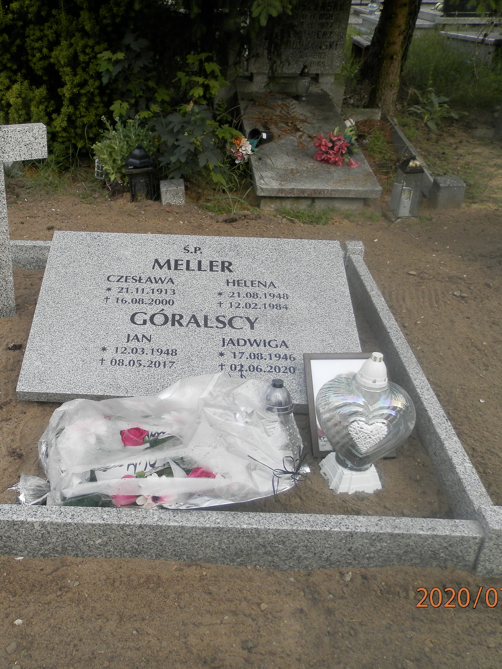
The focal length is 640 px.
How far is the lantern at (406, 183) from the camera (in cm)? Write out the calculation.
Edges: (410, 157), (402, 217)
Real size ≈ 36.0 cm
Size in the image = sqrt((410 - 402)^2 + (217 - 157)^2) = 61 px
Depth = focal length * real size / size in the image = 640 * 36.0 / 61 = 377.7 cm
